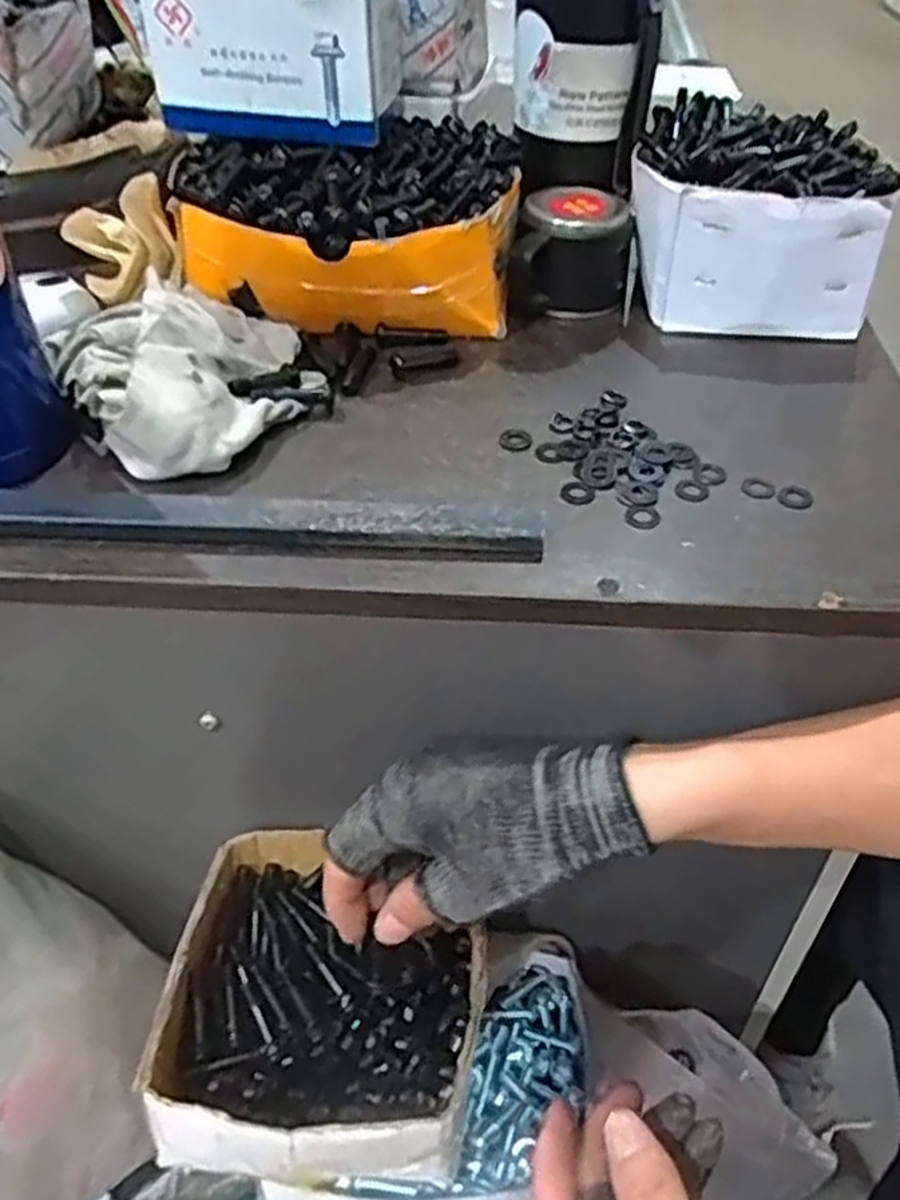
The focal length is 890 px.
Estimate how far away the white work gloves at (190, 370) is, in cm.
42.6
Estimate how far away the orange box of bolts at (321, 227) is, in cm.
50.5
